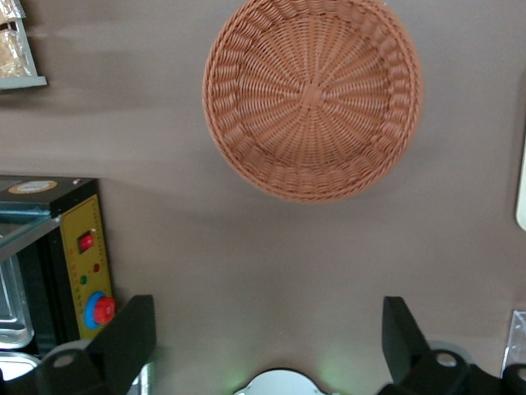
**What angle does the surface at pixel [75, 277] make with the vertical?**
0°

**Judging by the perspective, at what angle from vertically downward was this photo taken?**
22°

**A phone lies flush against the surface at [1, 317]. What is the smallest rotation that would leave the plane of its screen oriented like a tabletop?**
7°

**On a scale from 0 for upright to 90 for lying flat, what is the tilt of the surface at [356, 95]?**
88°

